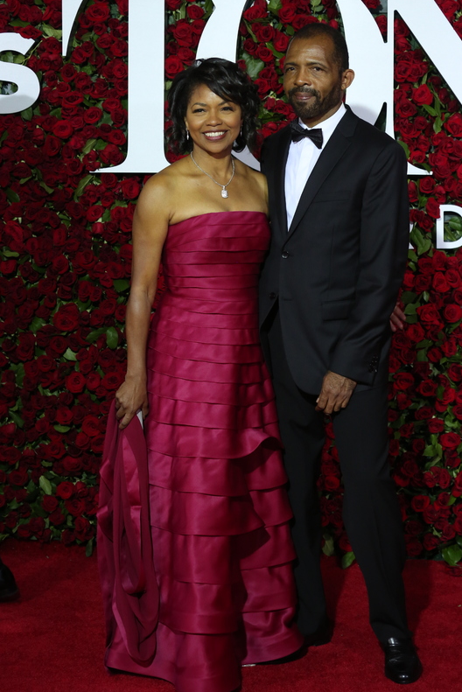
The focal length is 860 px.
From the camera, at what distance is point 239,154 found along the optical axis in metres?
3.66

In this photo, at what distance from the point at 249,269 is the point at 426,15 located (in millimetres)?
1614

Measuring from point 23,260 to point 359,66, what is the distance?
65.5 inches

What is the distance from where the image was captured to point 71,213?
12.2 ft

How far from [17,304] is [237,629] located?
1.79 meters

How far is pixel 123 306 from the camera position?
12.4 ft

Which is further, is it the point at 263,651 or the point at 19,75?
the point at 19,75

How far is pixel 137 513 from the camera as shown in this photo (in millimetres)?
2706

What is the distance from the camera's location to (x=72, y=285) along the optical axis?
3786mm

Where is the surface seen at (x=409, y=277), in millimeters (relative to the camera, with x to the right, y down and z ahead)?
(760, -291, 3673)

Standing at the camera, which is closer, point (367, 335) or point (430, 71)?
point (367, 335)

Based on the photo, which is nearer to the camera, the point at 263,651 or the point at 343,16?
the point at 263,651

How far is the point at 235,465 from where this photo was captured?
2.69 m

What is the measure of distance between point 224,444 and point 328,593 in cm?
109

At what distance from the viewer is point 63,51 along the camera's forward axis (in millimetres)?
3678

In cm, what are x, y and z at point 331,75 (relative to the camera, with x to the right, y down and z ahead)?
(31, -84, 266)

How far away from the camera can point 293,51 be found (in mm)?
2673

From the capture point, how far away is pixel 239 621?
276cm

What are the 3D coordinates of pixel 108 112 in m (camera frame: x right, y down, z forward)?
(-0.54, -1.02, 3.76)

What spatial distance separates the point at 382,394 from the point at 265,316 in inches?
17.3

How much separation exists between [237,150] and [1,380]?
1647mm
